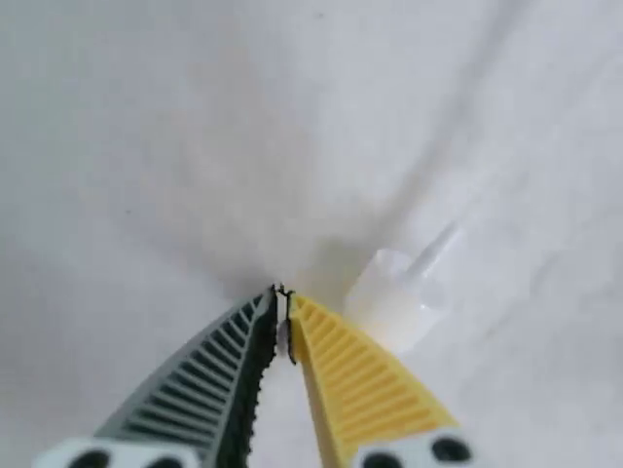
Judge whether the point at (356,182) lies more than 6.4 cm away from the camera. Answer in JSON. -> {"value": true}
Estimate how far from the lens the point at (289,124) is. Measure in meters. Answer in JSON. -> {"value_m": 0.119}
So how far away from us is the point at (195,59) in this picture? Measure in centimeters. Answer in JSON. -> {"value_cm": 11.3}
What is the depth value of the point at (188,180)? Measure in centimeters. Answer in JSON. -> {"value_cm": 12.4}
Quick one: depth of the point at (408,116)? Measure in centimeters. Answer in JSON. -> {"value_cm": 11.6}
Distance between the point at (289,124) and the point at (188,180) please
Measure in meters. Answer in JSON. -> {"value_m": 0.033}
